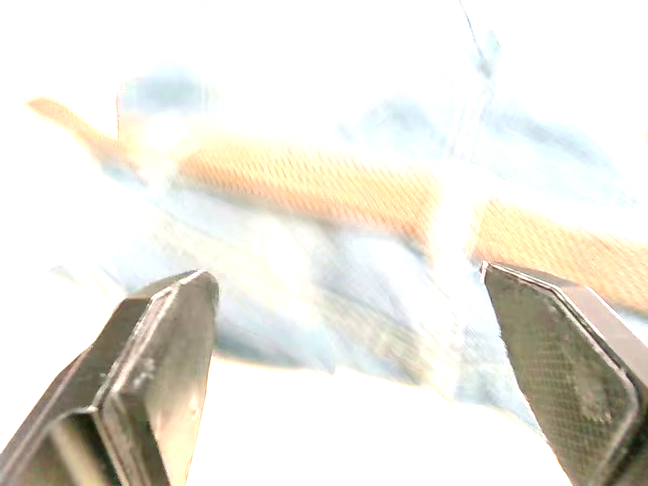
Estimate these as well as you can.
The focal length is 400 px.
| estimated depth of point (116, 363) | 61 mm |
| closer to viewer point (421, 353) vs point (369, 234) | Point (421, 353) |
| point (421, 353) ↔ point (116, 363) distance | 145 mm |
